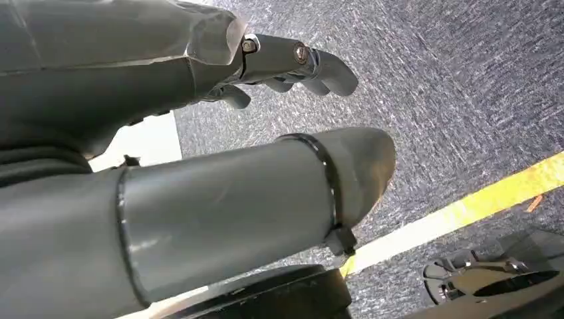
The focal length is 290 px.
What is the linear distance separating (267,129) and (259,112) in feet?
0.262

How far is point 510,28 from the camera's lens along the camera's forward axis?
49.8cm

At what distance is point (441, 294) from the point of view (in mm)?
478

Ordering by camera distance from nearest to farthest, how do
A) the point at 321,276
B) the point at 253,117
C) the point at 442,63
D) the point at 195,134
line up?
the point at 321,276
the point at 442,63
the point at 253,117
the point at 195,134

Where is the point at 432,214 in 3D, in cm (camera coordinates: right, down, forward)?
(29.5, 10.4, 55.9)

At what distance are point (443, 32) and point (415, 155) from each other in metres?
0.255

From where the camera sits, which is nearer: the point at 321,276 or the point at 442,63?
the point at 321,276

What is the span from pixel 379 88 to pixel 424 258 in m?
0.380

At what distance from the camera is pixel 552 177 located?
44.0 cm

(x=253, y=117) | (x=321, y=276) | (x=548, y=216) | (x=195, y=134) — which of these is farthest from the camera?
(x=195, y=134)

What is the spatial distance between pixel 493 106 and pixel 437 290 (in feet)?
1.122

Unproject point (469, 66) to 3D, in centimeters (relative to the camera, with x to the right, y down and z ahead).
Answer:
(35.4, -17.9, 53.7)

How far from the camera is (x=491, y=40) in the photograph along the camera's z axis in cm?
51.6

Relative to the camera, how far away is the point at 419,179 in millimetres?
585

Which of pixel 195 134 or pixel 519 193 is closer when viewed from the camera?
pixel 519 193

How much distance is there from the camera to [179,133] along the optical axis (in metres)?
1.472

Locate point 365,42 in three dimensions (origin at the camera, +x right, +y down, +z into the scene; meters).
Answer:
(0.208, -0.293, 0.711)

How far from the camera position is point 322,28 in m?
0.822

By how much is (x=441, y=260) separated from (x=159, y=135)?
1.367 meters

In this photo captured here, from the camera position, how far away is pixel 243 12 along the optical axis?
3.742 ft

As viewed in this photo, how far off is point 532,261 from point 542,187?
0.380 ft

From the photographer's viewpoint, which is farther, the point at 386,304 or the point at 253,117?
the point at 253,117

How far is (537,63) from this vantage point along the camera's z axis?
467 millimetres
